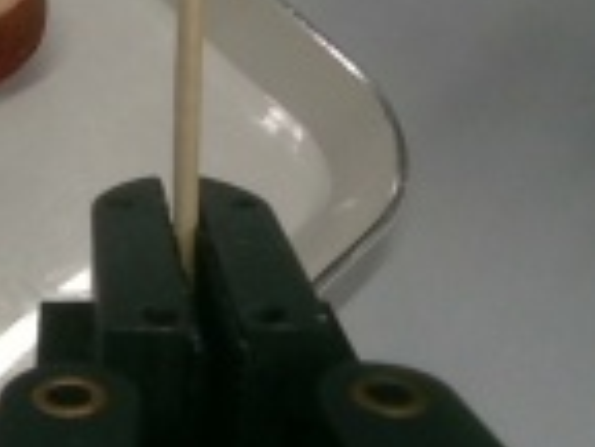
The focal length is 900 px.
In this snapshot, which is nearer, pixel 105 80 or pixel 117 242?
pixel 117 242

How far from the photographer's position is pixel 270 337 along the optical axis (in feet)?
0.250

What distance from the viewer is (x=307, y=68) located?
0.203 m

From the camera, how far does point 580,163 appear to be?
239 millimetres

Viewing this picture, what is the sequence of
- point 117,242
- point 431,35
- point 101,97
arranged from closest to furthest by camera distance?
point 117,242, point 101,97, point 431,35

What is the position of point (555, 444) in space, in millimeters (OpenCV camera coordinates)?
(48, 43, 192)

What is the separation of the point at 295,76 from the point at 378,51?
0.037 m

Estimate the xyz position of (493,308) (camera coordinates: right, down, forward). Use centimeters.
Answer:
(3.9, 1.8, 20.5)

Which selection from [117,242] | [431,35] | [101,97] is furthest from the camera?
[431,35]

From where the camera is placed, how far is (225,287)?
0.082 metres

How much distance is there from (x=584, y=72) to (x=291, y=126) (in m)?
0.093

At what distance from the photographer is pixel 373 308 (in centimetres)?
19.2

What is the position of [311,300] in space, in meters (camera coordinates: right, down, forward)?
(0.001, 0.007, 0.082)

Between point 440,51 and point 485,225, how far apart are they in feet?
0.170

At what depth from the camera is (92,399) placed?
69 mm

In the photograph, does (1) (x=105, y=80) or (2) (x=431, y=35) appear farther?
(2) (x=431, y=35)

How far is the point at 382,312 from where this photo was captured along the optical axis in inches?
7.59

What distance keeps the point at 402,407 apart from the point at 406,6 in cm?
19.0

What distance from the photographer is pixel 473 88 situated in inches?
9.42

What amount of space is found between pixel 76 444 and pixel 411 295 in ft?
0.458

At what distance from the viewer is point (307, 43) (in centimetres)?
20.1

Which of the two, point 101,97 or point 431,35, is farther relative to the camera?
point 431,35
